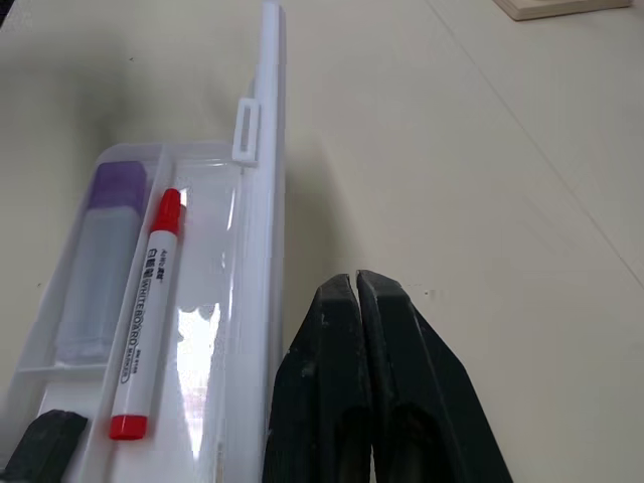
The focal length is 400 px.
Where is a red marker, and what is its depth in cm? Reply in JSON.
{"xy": [133, 401], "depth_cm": 15.5}
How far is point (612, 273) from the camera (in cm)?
20.7
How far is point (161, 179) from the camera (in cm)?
22.3
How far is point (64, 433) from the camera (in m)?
0.141
